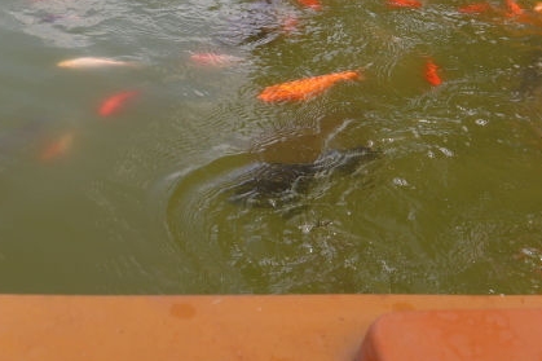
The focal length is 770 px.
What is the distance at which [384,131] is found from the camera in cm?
445

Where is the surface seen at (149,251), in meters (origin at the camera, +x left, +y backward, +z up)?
(0.55, -3.49, -0.32)

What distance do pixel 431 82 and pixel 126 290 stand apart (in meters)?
2.61

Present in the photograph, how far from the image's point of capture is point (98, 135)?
423cm

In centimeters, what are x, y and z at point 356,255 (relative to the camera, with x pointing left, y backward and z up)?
(-38, -358, -34)

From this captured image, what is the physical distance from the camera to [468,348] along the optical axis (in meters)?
1.83

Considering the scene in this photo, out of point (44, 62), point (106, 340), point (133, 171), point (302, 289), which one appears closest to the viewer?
point (106, 340)

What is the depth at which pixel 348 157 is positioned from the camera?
419 cm

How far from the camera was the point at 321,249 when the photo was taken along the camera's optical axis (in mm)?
3584

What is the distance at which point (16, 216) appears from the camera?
3625mm

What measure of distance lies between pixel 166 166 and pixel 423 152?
142cm

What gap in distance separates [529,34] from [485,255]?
2.69m

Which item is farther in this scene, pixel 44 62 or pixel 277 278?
pixel 44 62

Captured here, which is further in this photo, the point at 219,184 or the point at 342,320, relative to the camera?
the point at 219,184

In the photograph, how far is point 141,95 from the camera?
15.0 feet

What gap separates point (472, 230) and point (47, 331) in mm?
2428

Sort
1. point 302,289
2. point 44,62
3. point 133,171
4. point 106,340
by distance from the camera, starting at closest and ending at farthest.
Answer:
point 106,340 < point 302,289 < point 133,171 < point 44,62

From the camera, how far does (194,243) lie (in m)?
3.54

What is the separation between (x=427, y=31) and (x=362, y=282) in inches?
107

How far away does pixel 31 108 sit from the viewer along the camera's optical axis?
4.40m

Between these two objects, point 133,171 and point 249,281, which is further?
point 133,171

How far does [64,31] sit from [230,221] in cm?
227

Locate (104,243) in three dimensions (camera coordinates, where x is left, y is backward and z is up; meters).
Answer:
(0.77, -3.52, -0.29)
